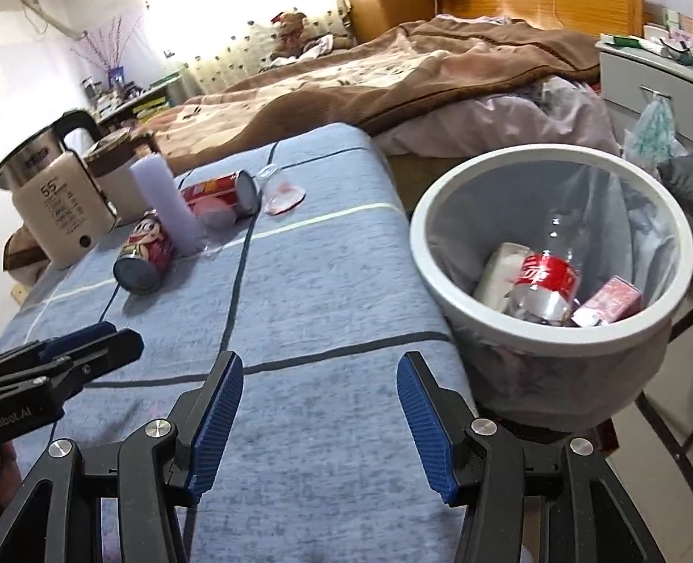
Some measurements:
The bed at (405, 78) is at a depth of 71.1 cm.
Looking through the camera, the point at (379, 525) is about 13.0 cm away.
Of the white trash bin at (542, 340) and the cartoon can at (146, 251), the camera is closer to the white trash bin.
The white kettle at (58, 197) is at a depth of 38.3 cm.
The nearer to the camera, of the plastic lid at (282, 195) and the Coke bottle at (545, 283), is the Coke bottle.
